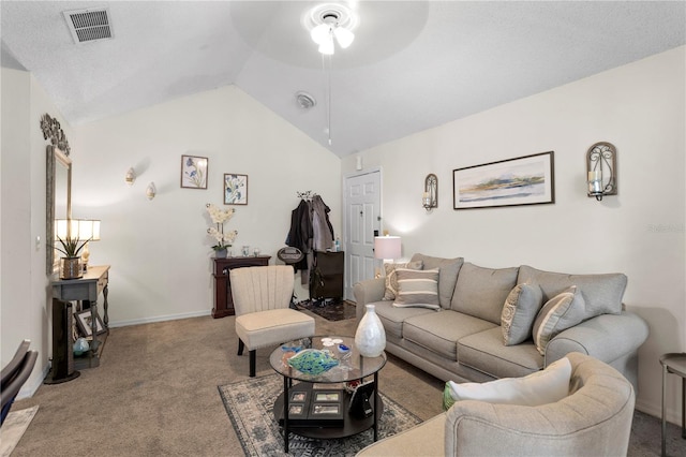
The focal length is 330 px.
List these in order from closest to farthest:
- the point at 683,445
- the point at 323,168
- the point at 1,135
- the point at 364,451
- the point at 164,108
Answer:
the point at 364,451
the point at 683,445
the point at 1,135
the point at 164,108
the point at 323,168

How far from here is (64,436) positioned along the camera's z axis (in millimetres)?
1933

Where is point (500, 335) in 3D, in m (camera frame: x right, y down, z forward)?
(1.11, 0.75, 2.33)

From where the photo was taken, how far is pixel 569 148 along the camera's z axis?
2.58 m

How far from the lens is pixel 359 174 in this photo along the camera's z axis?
5000 millimetres

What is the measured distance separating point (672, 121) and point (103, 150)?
5.23m

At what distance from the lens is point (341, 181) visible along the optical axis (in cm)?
548

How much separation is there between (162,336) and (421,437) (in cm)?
334

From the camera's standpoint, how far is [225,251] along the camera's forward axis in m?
4.43

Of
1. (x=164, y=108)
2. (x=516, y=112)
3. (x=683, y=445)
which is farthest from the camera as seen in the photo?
(x=164, y=108)

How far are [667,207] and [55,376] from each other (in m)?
4.53

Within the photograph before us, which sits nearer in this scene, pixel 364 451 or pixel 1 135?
pixel 364 451

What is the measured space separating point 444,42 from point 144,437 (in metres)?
3.39

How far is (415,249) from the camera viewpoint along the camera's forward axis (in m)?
4.01

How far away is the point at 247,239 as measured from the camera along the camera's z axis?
476 cm

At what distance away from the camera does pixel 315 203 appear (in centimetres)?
512

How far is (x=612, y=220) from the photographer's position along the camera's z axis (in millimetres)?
2342

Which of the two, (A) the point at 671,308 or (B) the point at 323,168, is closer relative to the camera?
(A) the point at 671,308

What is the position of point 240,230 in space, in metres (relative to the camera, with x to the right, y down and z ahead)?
(-1.46, 0.02, 4.70)

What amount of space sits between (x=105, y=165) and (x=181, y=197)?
2.89 ft

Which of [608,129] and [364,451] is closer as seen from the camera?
[364,451]

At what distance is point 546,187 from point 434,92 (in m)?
1.35

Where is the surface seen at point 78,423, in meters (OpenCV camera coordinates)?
(-1.65, 1.21, 2.06)
